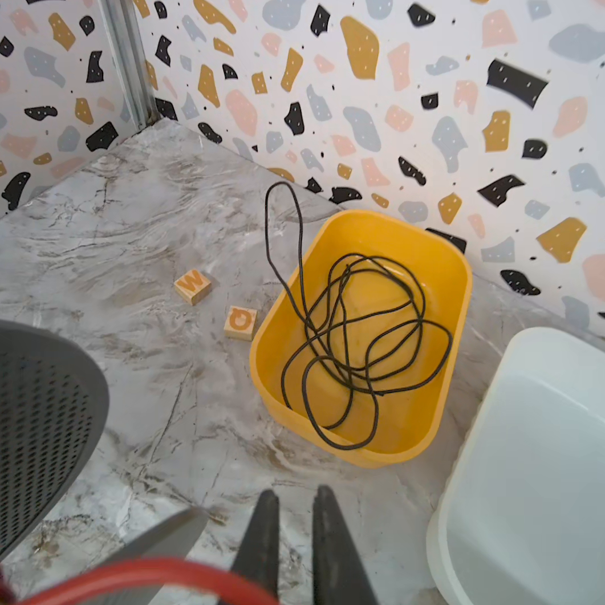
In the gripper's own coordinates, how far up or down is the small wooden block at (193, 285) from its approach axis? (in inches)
Down 4.0 in.
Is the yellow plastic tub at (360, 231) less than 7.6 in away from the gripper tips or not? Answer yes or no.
No.
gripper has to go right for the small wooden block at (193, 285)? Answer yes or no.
No.
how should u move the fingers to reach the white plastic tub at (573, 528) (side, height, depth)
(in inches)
Right 9.2 in; down 8.8 in; forward 5.4 in.
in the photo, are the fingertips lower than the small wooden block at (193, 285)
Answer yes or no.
Yes.
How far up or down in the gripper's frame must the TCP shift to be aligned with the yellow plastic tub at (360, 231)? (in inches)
Down 2.3 in.
